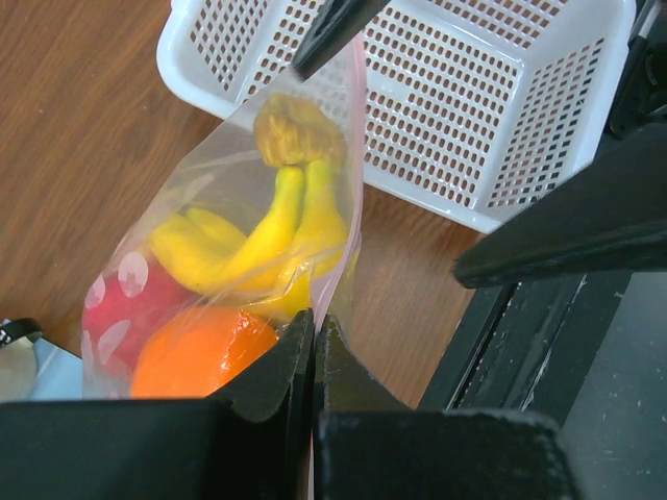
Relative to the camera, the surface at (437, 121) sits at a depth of 0.426 m.
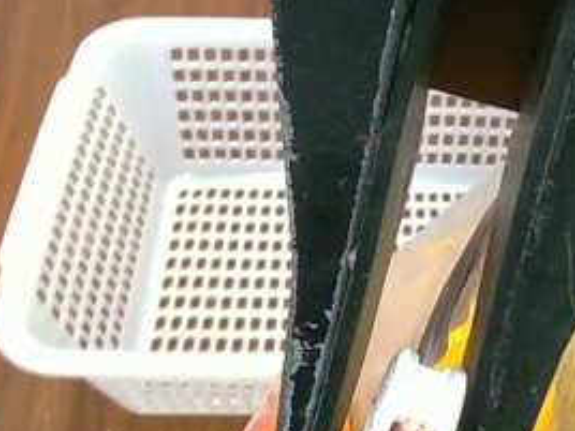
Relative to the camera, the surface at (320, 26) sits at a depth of 0.092 m.
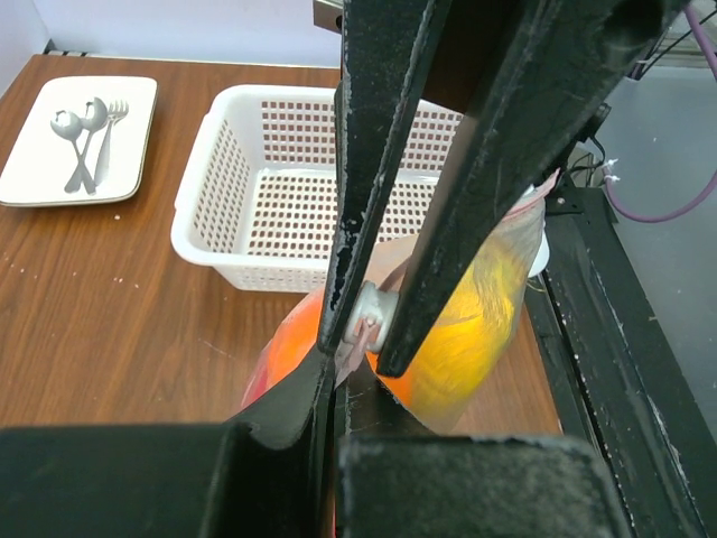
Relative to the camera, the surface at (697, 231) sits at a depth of 0.582 m.
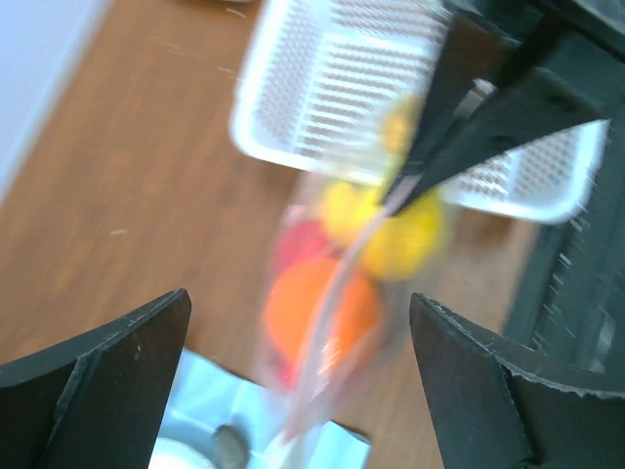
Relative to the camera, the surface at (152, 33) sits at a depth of 0.571 m.
